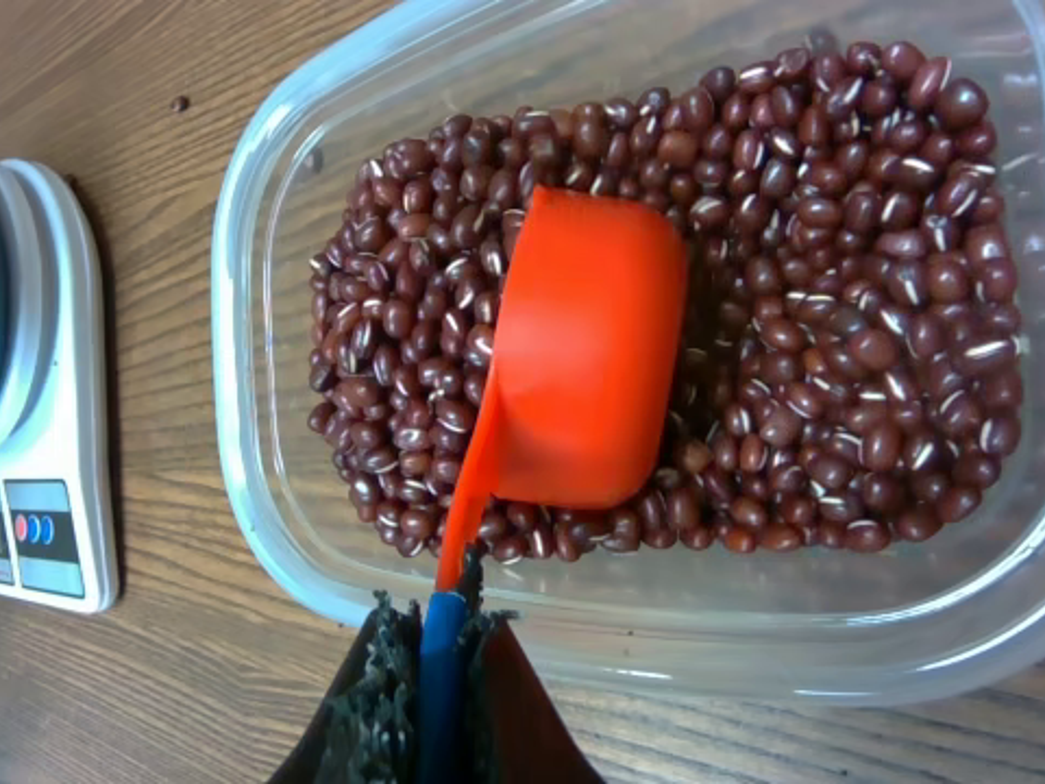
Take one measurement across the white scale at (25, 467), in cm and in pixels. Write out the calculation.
Physical size ≈ 21.2 cm
Opposite edges: (10, 161), (36, 603)
Apparent size = √((36 − 10)² + (603 − 161)²) = 443 px
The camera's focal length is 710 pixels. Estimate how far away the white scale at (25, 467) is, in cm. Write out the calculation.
Distance from the camera = focal length × physical size / apparent size = 710 × 21.2 / 443 = 34.0 cm
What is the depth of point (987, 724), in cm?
13.7
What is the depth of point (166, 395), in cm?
30.6
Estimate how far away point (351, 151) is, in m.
0.16
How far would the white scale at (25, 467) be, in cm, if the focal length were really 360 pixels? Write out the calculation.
Distance from the camera = focal length × physical size / apparent size = 360 × 21.2 / 443 = 17.2 cm
